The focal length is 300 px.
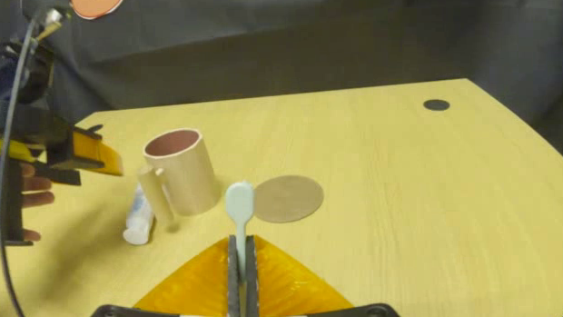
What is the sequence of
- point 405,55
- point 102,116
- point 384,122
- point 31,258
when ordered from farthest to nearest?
1. point 102,116
2. point 405,55
3. point 384,122
4. point 31,258

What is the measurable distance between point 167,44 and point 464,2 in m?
0.717

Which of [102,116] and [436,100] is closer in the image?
[436,100]

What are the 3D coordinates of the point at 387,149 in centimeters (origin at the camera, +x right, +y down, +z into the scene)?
(15.1, -1.0, 39.5)

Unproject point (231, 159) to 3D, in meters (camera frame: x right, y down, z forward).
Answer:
(-0.078, 0.003, 0.450)

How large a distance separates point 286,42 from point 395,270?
542 mm

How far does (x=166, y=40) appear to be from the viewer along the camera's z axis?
0.630 m

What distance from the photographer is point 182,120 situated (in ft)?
2.098

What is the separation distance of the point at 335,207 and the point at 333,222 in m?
0.025

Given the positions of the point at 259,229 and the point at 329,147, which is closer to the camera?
the point at 259,229

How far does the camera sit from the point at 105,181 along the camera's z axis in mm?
443

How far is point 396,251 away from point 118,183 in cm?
42.4

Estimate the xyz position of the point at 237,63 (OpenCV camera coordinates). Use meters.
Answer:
(-0.101, -0.251, 0.637)

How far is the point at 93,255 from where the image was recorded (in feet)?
0.925

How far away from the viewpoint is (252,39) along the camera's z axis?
1.938 feet

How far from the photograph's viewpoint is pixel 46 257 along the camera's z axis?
0.902 feet

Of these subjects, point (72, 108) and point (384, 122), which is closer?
point (384, 122)

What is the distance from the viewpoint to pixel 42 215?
1.186 ft

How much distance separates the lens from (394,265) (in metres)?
0.227

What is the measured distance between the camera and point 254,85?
0.668m

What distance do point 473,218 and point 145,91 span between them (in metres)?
0.816

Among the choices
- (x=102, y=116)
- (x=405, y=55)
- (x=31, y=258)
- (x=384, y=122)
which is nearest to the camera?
(x=31, y=258)

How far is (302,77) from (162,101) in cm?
40.1
